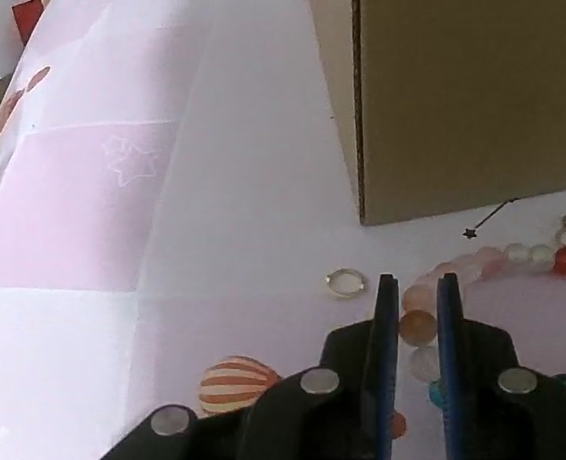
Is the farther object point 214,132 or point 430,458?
point 214,132

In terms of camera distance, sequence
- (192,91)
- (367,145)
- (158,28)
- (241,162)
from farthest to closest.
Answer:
(158,28)
(192,91)
(241,162)
(367,145)

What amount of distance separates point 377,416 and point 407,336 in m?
0.07

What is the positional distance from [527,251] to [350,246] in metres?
0.06

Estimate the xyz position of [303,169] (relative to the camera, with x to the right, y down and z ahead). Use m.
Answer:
(0.008, -0.024, 0.194)

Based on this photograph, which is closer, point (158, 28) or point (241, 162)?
point (241, 162)

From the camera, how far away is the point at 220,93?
0.23 m

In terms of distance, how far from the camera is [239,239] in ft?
0.58

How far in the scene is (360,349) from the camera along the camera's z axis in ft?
0.29

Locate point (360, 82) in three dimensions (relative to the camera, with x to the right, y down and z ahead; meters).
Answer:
(0.020, -0.039, 0.122)

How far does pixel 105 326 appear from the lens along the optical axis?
0.16 m

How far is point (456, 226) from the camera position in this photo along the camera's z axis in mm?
165

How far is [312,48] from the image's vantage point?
0.25m

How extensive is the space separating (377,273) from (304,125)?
82 millimetres

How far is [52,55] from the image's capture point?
0.970ft

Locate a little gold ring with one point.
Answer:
(344,282)

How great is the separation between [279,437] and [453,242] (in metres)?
0.11

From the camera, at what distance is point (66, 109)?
24.8 cm
